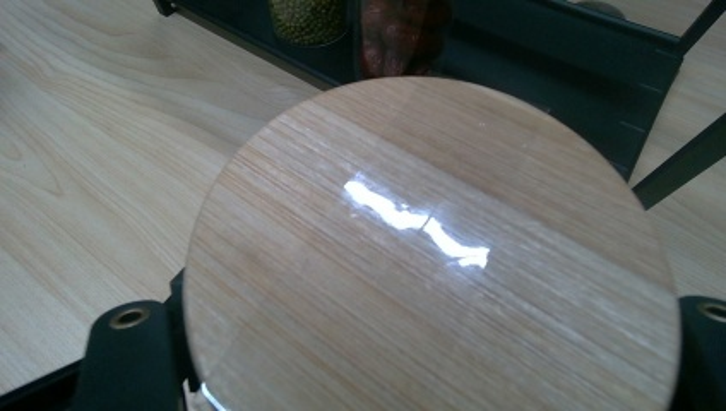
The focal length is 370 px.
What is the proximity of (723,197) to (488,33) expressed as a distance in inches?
8.14

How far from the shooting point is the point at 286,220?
0.233 ft

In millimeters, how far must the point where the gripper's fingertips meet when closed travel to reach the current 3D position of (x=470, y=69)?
228

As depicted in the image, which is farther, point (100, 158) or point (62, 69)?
point (62, 69)

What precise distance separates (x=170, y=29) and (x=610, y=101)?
0.369 m

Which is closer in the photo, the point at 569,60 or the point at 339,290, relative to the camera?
the point at 339,290

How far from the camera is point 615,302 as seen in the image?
60 mm

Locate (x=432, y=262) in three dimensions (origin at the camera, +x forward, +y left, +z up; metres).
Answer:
(0.066, -0.012, -0.010)

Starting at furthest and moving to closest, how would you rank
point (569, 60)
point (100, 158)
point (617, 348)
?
point (569, 60) → point (100, 158) → point (617, 348)

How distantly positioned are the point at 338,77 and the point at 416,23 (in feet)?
0.240

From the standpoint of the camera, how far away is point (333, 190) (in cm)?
7.3

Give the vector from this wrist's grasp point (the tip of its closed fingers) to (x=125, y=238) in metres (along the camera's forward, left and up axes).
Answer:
(0.116, 0.155, -0.014)

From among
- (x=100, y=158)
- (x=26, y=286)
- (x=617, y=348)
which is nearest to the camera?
(x=617, y=348)

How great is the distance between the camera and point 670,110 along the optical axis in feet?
0.951

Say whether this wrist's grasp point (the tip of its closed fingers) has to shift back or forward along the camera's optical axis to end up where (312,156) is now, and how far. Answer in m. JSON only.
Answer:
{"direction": "back", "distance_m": 0.035}

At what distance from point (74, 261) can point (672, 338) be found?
27.5 cm

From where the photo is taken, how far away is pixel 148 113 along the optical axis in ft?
0.916

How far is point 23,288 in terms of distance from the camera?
0.214 m

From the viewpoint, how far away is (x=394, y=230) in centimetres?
6.9

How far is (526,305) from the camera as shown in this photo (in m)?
0.061

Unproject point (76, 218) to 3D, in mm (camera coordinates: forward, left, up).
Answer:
(235, 183, -8)

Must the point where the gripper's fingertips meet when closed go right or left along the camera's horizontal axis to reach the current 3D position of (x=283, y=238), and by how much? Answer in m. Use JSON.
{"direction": "left", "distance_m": 0.024}

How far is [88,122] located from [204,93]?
0.086 m

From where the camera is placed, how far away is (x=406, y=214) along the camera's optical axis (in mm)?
70

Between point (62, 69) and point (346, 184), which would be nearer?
point (346, 184)

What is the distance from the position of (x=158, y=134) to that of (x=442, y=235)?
0.870 ft

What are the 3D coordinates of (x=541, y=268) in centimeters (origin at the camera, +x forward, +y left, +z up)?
(6.4, -3.1, -1.1)
